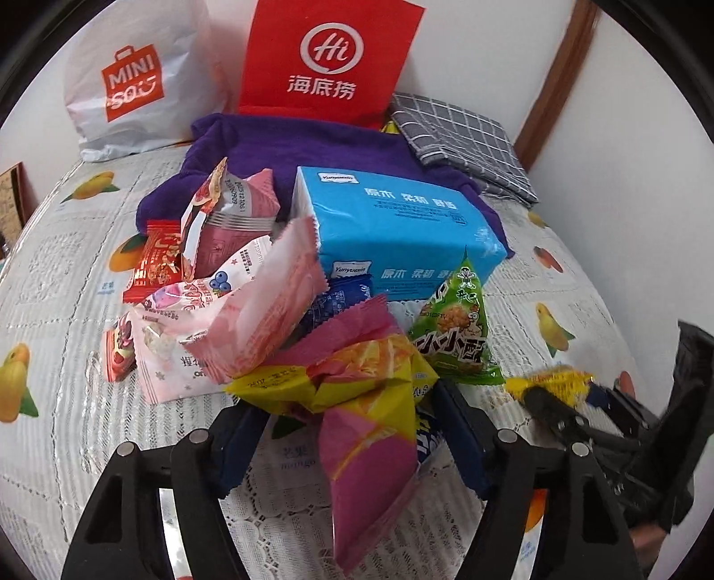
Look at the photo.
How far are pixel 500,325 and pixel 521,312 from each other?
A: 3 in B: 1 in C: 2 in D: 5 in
C

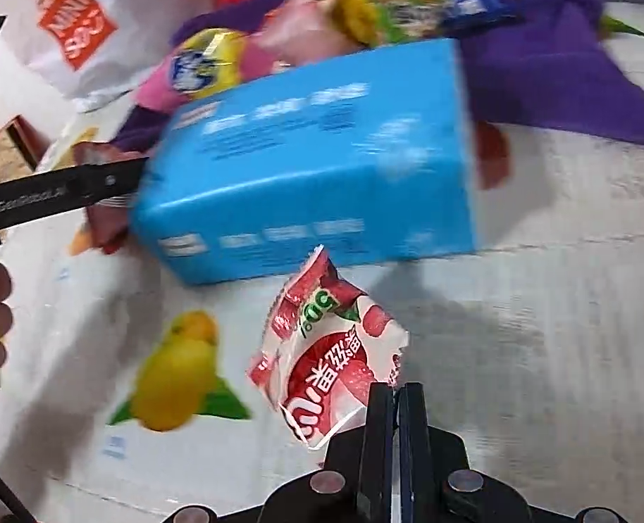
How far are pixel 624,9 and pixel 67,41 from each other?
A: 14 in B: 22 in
B

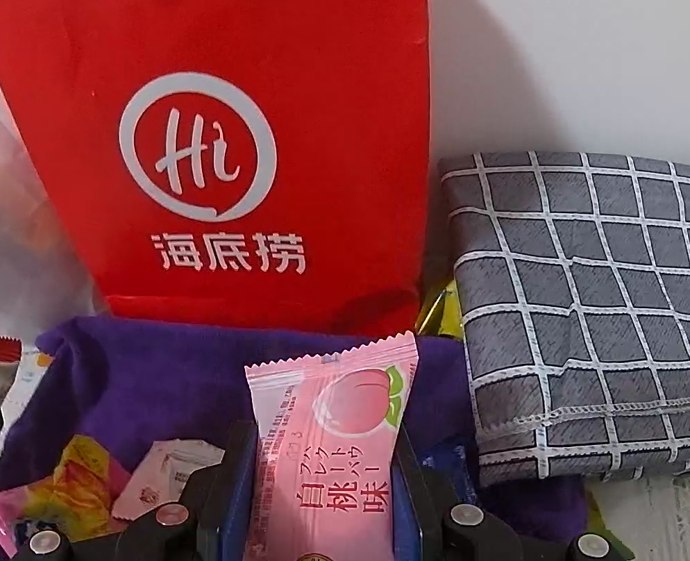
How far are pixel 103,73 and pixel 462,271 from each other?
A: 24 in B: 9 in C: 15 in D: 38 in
B

